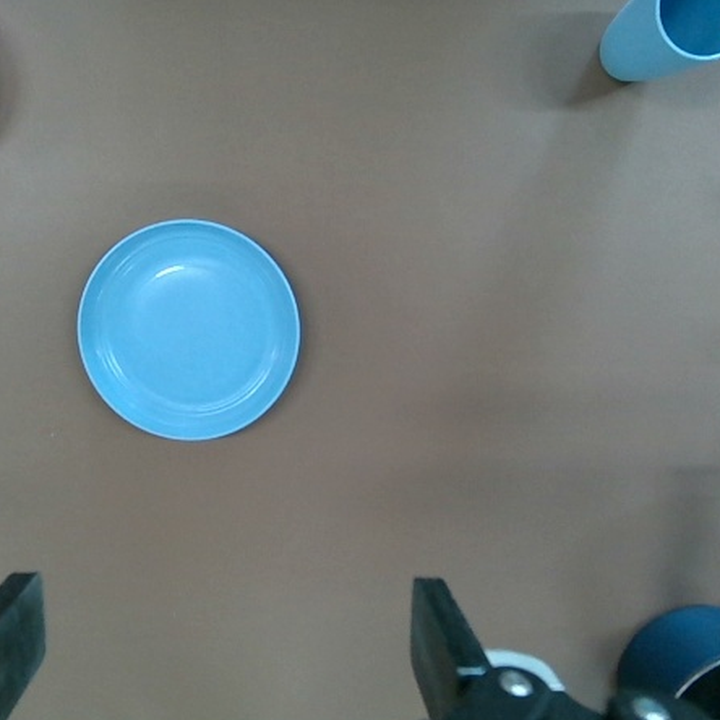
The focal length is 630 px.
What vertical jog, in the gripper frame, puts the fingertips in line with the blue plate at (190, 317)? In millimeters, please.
Up 55 mm.
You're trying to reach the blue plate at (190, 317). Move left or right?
Left.
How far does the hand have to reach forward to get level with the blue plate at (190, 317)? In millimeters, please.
423 mm.
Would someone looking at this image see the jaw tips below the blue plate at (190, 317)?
Yes.
